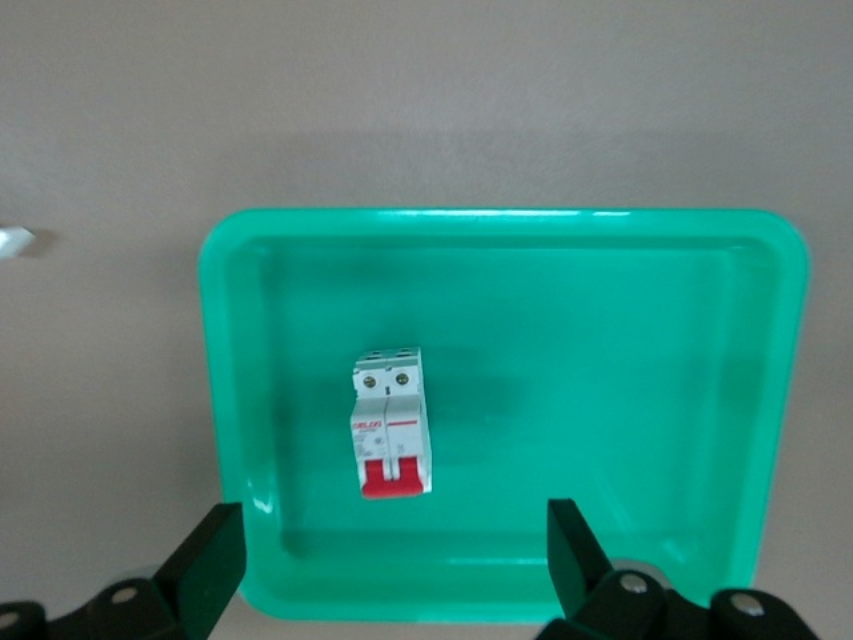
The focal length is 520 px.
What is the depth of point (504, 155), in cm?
28.9
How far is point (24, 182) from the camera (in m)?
0.29
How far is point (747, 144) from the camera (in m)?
0.29
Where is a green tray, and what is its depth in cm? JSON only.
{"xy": [608, 350], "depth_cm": 31.4}
